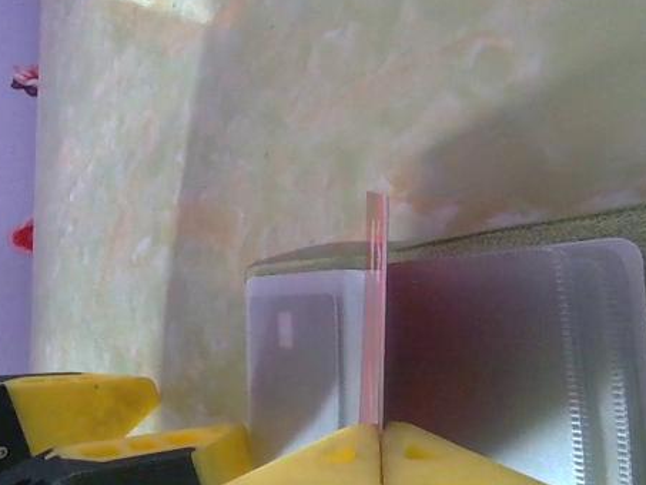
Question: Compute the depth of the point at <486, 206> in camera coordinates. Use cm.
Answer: 12.6 centimetres

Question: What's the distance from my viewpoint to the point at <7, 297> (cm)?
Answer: 61.3 centimetres

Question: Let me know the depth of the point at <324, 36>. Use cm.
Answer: 18.0 centimetres

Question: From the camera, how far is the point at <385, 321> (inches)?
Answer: 5.7 inches

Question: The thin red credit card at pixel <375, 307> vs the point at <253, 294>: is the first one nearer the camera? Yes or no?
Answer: yes

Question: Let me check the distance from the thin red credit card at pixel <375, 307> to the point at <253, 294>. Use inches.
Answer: 2.6 inches

